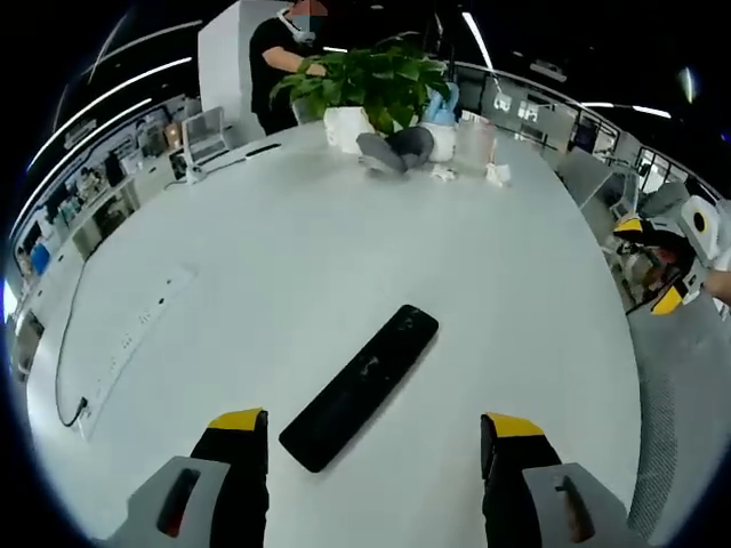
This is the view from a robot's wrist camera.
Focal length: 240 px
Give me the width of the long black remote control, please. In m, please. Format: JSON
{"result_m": 0.038}
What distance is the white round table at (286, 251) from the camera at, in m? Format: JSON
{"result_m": 0.272}
